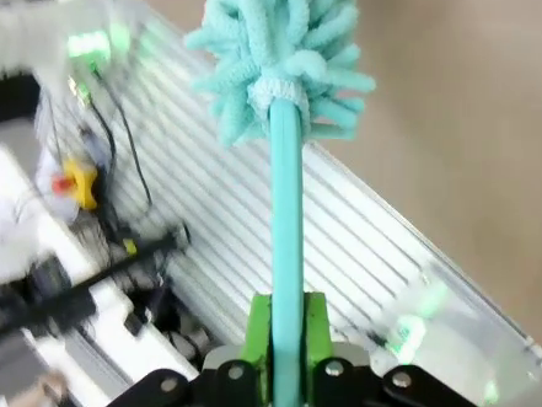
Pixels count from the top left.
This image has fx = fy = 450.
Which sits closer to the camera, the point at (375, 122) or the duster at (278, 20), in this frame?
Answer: the duster at (278, 20)
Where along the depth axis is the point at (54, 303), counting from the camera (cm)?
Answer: 46.8 cm
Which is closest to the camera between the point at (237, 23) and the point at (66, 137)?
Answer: the point at (237, 23)
